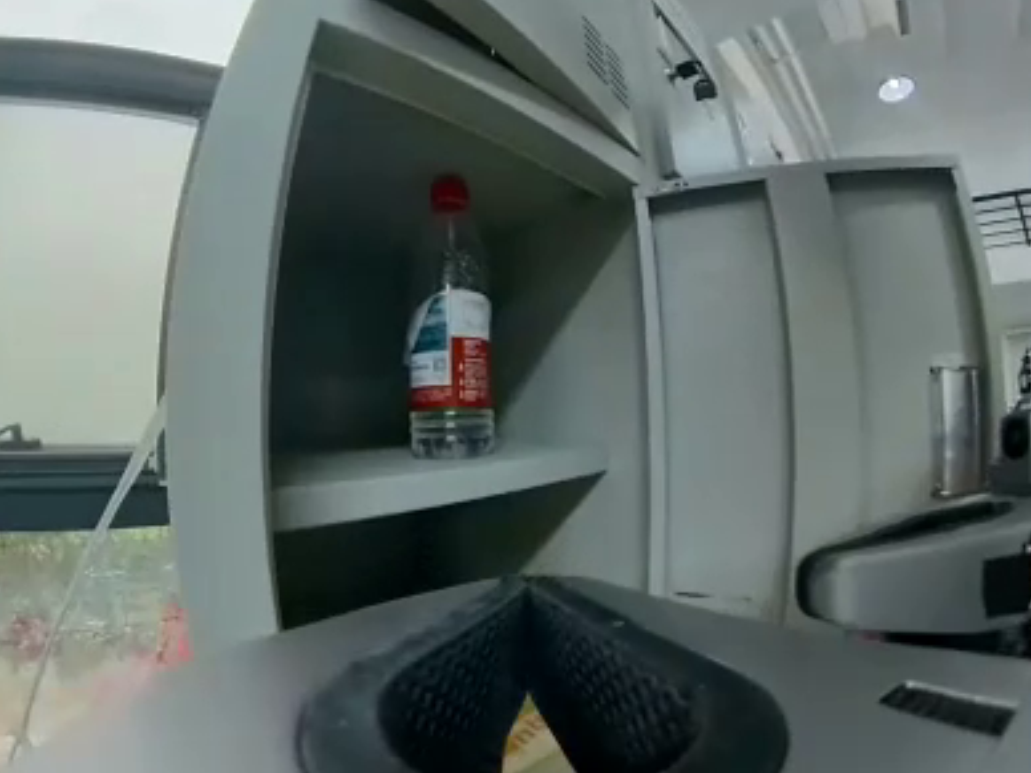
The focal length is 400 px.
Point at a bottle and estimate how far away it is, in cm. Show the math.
Position in the image: (450, 370)
Edge pixels: (411, 318), (488, 316)
Apparent span = sqrt((488 - 411)**2 + (318 - 316)**2) = 77 px
True span ~ 5.5 cm
Distance = focal length * true span / apparent span = 400 * 5.5 / 77 = 28.6 cm
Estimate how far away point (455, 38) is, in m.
0.179
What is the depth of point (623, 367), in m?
0.324
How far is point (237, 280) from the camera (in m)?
0.114
